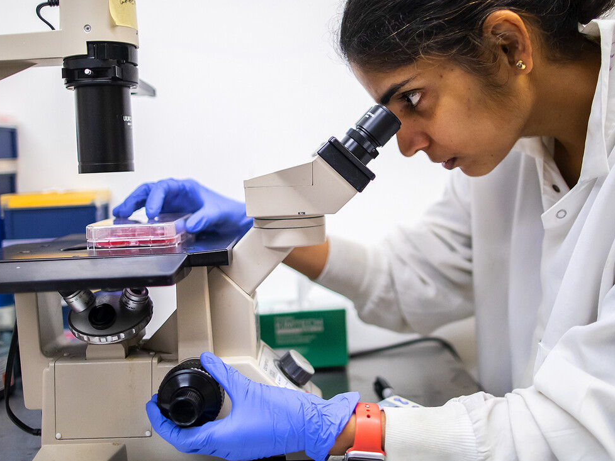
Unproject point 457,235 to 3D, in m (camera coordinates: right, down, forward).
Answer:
(0.34, 0.01, 1.32)

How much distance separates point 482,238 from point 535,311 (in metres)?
0.18

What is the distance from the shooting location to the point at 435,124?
906mm

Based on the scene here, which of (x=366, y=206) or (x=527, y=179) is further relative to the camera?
(x=366, y=206)

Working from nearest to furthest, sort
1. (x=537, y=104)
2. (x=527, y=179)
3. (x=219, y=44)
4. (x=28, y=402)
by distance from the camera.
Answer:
(x=28, y=402) < (x=537, y=104) < (x=527, y=179) < (x=219, y=44)

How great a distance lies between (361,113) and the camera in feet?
4.61

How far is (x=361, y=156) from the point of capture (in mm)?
782

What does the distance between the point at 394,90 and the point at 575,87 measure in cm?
33

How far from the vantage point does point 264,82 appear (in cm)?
140

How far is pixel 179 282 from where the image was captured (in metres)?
0.76

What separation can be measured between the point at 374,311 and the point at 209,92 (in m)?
0.66

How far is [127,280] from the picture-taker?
25.9 inches

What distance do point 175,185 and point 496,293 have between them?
704 millimetres

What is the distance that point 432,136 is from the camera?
3.04ft

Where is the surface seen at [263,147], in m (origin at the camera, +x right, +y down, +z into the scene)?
(-0.11, -0.21, 1.42)

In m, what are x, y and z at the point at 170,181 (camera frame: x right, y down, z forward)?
(-0.27, -0.10, 1.13)

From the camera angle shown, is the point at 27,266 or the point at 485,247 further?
the point at 485,247

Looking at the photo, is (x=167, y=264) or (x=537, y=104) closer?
(x=167, y=264)

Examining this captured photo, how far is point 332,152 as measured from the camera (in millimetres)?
770

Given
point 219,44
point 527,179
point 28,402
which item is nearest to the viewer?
point 28,402

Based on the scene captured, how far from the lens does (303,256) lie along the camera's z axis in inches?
49.0

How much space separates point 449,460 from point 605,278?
34cm

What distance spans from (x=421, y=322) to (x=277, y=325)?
0.34 m
